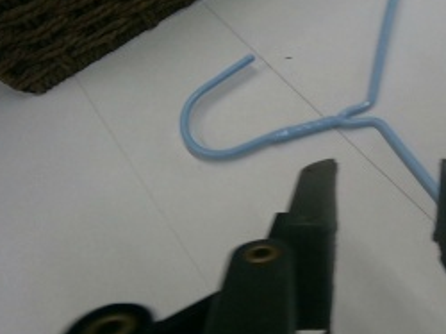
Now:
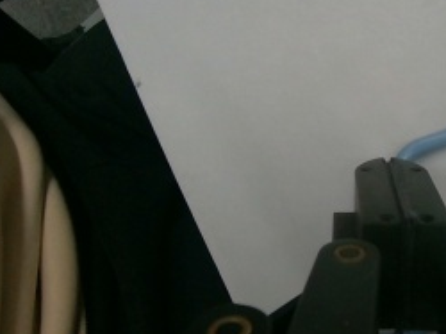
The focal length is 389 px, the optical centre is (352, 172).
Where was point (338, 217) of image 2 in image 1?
on the gripper
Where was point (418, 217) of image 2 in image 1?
on the gripper
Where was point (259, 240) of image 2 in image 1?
out of view
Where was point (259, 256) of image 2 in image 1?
out of view
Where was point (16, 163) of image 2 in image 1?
out of view
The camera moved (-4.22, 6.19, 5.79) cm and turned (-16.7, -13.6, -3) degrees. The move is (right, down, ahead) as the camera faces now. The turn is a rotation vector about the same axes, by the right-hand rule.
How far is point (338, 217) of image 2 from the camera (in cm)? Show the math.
Same point in image 1: it moves with the camera, so can't triangulate
Depth ≈ 8.8 cm
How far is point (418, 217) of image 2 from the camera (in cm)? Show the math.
Same point in image 1: it moves with the camera, so can't triangulate
Depth ≈ 7.3 cm
